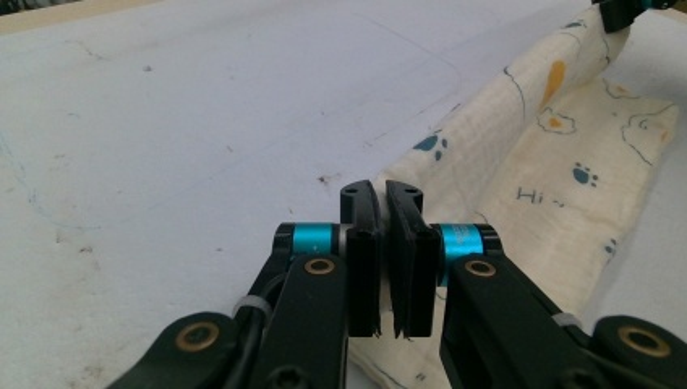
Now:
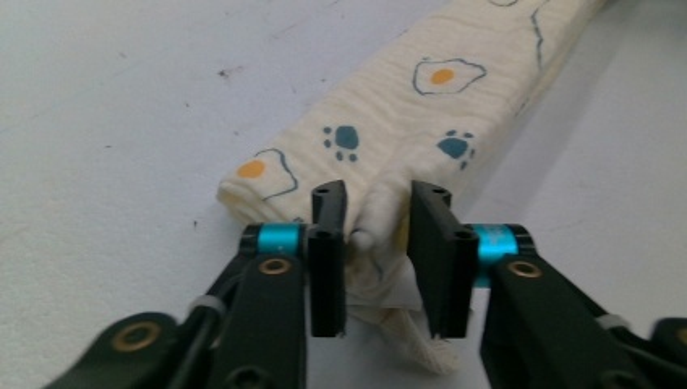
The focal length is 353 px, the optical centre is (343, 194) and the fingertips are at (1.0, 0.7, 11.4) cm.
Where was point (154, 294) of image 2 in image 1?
out of view
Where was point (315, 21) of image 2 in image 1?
[405, 131]
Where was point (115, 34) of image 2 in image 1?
[223, 126]
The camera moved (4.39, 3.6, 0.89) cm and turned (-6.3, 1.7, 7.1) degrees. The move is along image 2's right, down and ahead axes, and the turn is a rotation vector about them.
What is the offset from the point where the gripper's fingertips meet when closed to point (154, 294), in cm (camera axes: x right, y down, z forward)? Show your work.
Match in image 1: out of view, so can't triangulate
Depth ≈ 11.9 cm
Right of the camera = (x - centre x) · depth / focal length = (154 - 343) · 11.9 / 353 = -6.4 cm
Down from the camera = (y - centre y) · depth / focal length = (294 - 194) · 11.9 / 353 = 3.4 cm
From the fingertips = (right, down, depth) - fingertips = (-6.4, 3.4, 11.9) - (1.0, 0.7, 11.4) = (-7.4, 2.7, 0.5) cm
Is that point where the fingertips would close? no
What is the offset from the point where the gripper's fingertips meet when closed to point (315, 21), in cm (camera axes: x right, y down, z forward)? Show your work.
Match in image 1: (405, 131)
Lens distortion: small
With the camera's turn undone = (405, 131) rotated by (6.3, -1.7, -7.1) degrees = (385, 84)
Shift in x = 385 - 315 = 70 px
Pixels from centre = 385 - 343 = 42 px
Depth = (focal length · move right - pixels from centre · move ahead) / shift = (353 · 4.39 - 42 · 0.89) / 70 = (1549.67 - 37.38) / 70 = 1512.29 / 70 = 21.6 cm
Right of the camera = (x - centre x) · depth / focal length = (315 - 343) · 21.6 / 353 = -1.7 cm
Down from the camera = (y - centre y) · depth / focal length = (21 - 194) · 21.6 / 353 = -10.6 cm
From the fingertips = (right, down, depth) - fingertips = (-1.7, -10.6, 21.6) - (1.0, 0.7, 11.4) = (-2.7, -11.3, 10.2) cm
Is that point where the fingertips would close? no
